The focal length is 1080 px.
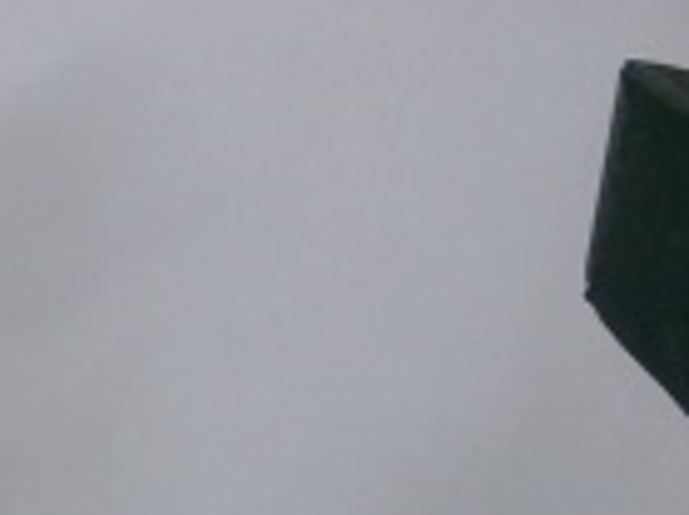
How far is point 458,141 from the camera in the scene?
26.1 centimetres

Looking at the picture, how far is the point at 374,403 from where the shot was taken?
0.22m

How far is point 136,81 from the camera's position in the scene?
225mm

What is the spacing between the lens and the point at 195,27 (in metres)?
0.24

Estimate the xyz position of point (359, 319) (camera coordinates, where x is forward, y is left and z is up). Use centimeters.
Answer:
(22.7, -0.2, -1.2)

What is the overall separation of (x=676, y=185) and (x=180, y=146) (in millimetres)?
139

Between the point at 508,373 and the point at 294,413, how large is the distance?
5.2 centimetres

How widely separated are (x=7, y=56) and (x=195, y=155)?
0.146ft

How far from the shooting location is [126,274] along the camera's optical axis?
20.5 cm

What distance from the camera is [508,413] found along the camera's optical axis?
0.771 feet

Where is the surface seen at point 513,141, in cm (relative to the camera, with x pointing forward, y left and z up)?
(27.0, -4.0, 2.9)

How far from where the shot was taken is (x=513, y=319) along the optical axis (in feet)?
0.81

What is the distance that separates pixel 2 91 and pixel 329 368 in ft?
0.28

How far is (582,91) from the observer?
28.9cm

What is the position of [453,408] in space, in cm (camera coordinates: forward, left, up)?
(22.9, -2.1, -3.0)

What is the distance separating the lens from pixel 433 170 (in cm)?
25.4

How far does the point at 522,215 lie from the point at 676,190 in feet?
0.52
